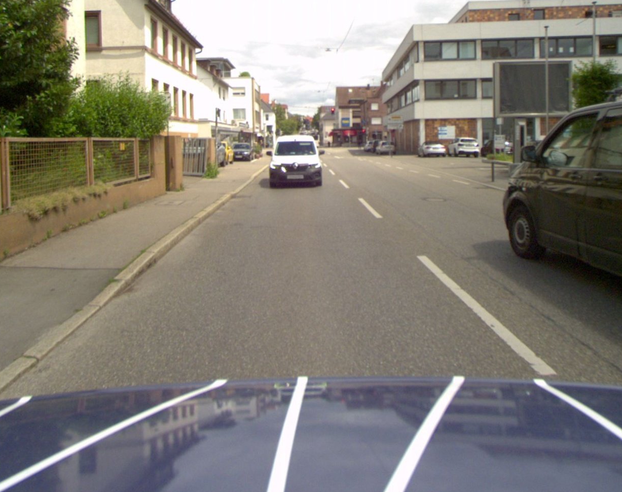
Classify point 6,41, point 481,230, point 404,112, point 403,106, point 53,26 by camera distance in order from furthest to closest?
point 403,106
point 404,112
point 481,230
point 53,26
point 6,41

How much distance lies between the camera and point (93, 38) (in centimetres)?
1870

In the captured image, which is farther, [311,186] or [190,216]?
[311,186]

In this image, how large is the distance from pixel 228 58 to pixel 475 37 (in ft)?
125

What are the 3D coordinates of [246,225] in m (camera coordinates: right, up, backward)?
(-1.32, 0.46, -9.42)

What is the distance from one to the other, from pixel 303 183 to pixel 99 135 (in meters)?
6.59

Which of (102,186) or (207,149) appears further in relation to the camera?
(207,149)

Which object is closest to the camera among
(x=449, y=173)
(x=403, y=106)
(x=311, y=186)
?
(x=311, y=186)

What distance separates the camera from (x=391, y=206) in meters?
11.3

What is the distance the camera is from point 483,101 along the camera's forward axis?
4067cm

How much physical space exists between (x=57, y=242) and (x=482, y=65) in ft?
136

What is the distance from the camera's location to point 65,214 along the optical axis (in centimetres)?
703

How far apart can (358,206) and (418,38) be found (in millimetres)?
34602

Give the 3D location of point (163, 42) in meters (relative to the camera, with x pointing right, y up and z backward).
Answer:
(-7.26, 9.88, -21.03)

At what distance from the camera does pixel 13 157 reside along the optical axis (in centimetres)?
594

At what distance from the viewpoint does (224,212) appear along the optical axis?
36.7 ft

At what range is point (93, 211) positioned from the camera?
8123 millimetres

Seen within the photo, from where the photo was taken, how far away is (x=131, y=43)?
1850 cm

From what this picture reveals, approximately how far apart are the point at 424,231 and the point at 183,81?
21.1 m

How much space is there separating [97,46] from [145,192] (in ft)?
39.1

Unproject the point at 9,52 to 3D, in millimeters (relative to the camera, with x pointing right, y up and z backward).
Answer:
(-4007, 2532, -5656)

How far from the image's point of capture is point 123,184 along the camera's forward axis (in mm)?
10174

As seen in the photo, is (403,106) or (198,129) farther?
(403,106)
